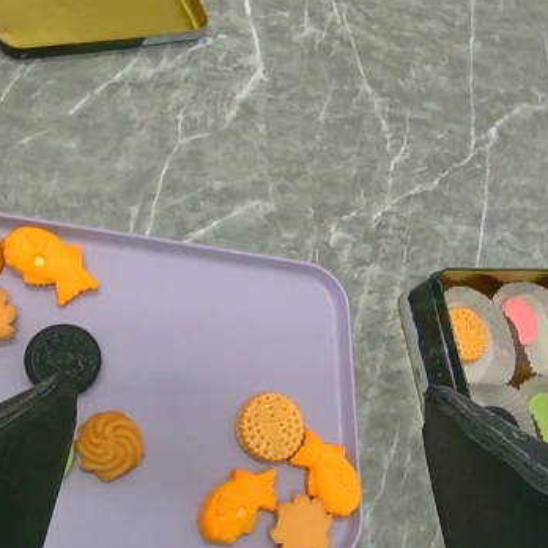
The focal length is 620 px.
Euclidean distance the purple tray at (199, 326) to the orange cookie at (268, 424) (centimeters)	8.4
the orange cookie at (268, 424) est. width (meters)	0.048
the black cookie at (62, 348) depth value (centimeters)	37.9
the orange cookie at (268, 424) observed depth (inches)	16.6
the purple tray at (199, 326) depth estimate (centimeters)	43.5
